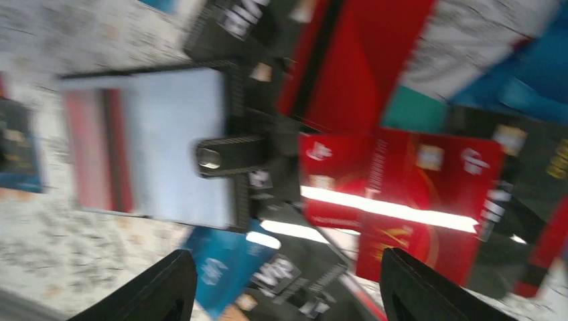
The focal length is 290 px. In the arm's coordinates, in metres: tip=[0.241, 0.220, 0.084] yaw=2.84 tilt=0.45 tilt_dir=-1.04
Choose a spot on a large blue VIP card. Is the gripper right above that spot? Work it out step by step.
Large blue VIP card: at (230, 253)
Spot straight below the gripper: (335, 206)
Offset right in the image ≈ -0.070 m
Offset up in the image ≈ -0.038 m
Image right, in the arm's axes = (cos(yaw), sin(yaw)) = (cos(2.84), sin(2.84)) = (-0.955, 0.297)
Image up, in the arm's axes = (-sin(yaw), cos(yaw)) = (-0.297, -0.955)
Move = offset right × image right + offset up × image up = -0.070 × (-0.955, 0.297) + (-0.038) × (-0.297, -0.955) = (0.078, 0.015) m
Target = tip + move = (0.241, 0.220) + (0.078, 0.015) = (0.319, 0.235) m
Distance to move = √(0.078² + 0.015²) = 0.079 m
Lined up (within 0.02 m)? 0.079 ≥ 0.02, so no
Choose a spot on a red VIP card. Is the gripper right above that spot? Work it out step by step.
Red VIP card: at (435, 170)
Spot straight below the gripper: (335, 206)
Offset right in the image ≈ 0.049 m
Offset up in the image ≈ 0.022 m
Image right, in the arm's axes = (cos(yaw), sin(yaw)) = (cos(2.84), sin(2.84)) = (-0.955, 0.297)
Image up, in the arm's axes = (-sin(yaw), cos(yaw)) = (-0.297, -0.955)
Move = offset right × image right + offset up × image up = 0.049 × (-0.955, 0.297) + 0.022 × (-0.297, -0.955) = (-0.053, -0.006) m
Target = tip + move = (0.241, 0.220) + (-0.053, -0.006) = (0.188, 0.214) m
Distance to move = √((-0.053)² + (-0.006)²) = 0.053 m
Lined up (within 0.02 m)? 0.053 ≥ 0.02, so no
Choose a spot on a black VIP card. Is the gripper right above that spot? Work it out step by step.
Black VIP card: at (525, 197)
Spot straight below the gripper: (335, 206)
Offset right in the image ≈ 0.084 m
Offset up in the image ≈ 0.013 m
Image right, in the arm's axes = (cos(yaw), sin(yaw)) = (cos(2.84), sin(2.84)) = (-0.955, 0.297)
Image up, in the arm's axes = (-sin(yaw), cos(yaw)) = (-0.297, -0.955)
Move = offset right × image right + offset up × image up = 0.084 × (-0.955, 0.297) + 0.013 × (-0.297, -0.955) = (-0.084, 0.013) m
Target = tip + move = (0.241, 0.220) + (-0.084, 0.013) = (0.157, 0.233) m
Distance to move = √((-0.084)² + 0.013²) = 0.085 m
Lined up (within 0.02 m)? 0.085 ≥ 0.02, so no
